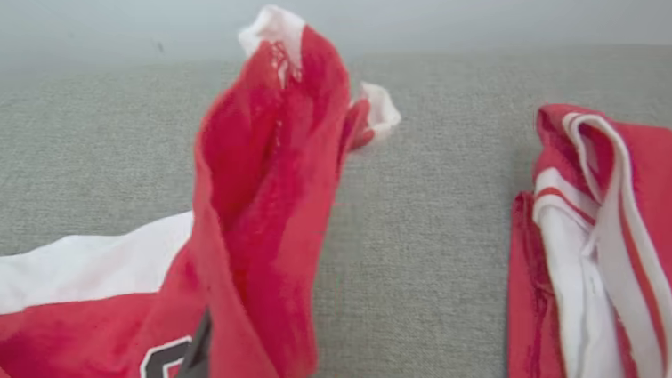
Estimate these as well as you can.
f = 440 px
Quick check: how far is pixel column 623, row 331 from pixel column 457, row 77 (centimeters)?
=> ~15.8 centimeters
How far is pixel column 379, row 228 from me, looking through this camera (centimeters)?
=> That's 20.1 centimeters.
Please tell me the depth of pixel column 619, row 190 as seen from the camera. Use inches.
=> Estimated at 7.0 inches.
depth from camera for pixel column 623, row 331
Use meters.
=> Around 0.158 meters.
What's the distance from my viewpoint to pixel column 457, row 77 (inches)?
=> Roughly 10.6 inches.
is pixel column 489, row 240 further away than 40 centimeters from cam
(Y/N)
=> N
